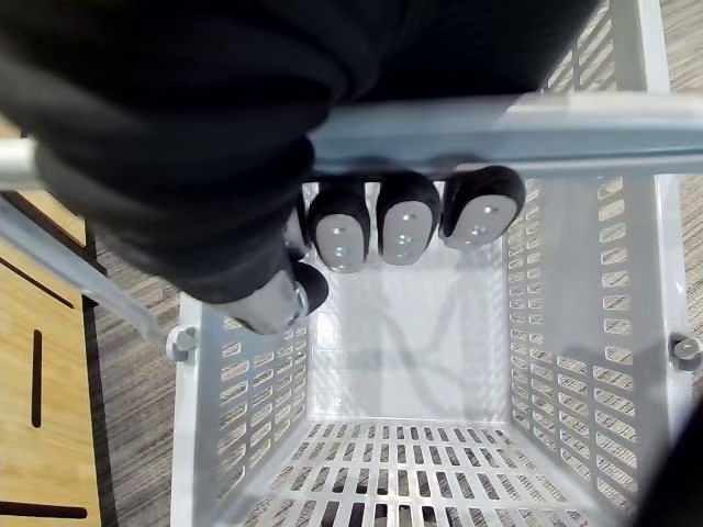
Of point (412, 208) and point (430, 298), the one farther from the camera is point (430, 298).
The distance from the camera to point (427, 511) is 202 millimetres.
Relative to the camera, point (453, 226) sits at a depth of 97 millimetres.
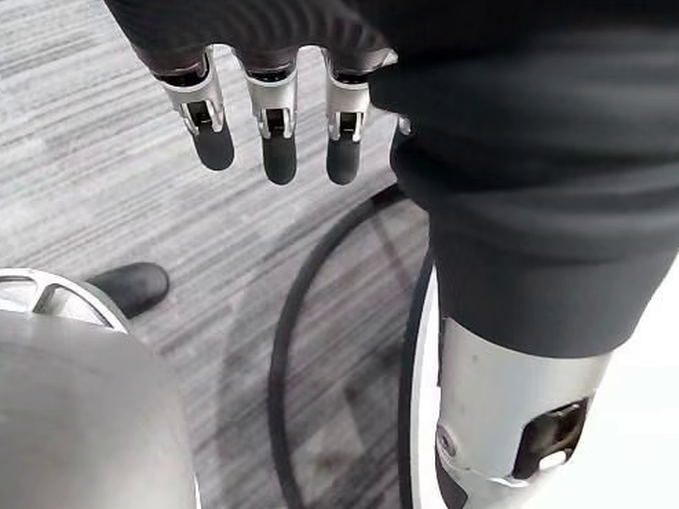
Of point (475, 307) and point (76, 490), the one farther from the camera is point (76, 490).
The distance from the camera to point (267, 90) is 149 millimetres.
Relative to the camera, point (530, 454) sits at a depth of 77 millimetres.
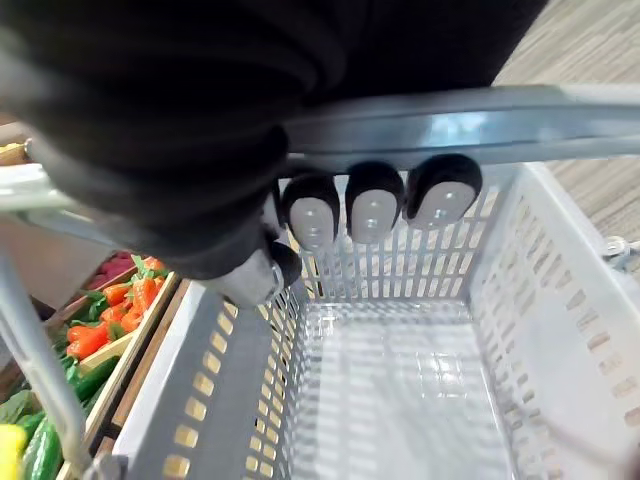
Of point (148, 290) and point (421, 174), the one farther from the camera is point (148, 290).
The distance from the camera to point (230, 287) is 85 millimetres.
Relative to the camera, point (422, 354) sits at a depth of 338 millimetres.
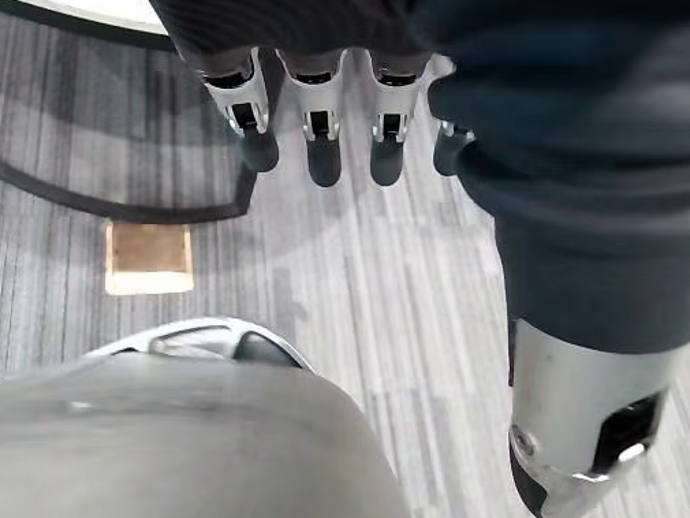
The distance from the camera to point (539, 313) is 69 millimetres.
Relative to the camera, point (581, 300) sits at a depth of 63 millimetres.
